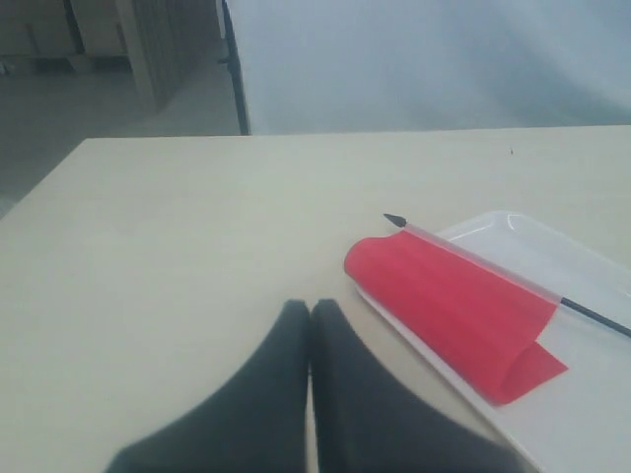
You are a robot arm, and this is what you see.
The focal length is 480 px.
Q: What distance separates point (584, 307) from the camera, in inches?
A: Roughly 14 in from the viewpoint.
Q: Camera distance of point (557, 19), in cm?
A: Around 76 cm.
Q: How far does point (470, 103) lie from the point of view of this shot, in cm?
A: It's roughly 85 cm from the lens.
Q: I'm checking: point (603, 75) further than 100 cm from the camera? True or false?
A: False.
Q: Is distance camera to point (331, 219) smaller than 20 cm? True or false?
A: False.
